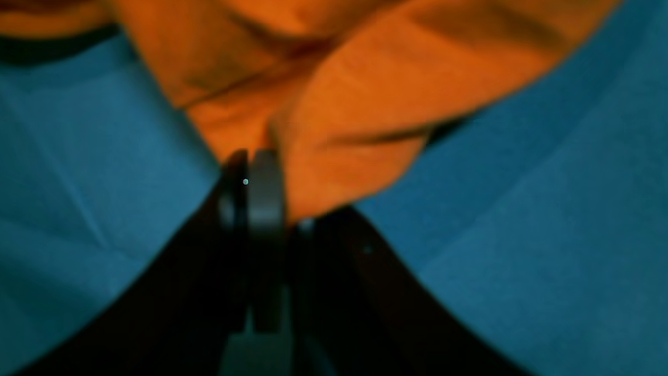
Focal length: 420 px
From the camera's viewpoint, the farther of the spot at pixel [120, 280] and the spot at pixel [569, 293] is the spot at pixel [120, 280].
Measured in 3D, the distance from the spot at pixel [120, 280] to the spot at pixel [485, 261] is 160 millimeters.
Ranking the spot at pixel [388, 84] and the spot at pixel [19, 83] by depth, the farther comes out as the spot at pixel [19, 83].
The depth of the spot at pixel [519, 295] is 123 millimeters.
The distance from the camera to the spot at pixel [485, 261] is 126 millimeters.
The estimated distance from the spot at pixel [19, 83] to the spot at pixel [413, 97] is 224 millimeters.
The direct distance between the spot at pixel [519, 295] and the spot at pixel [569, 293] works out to 11 millimeters.
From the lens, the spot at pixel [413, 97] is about 113 millimeters away.
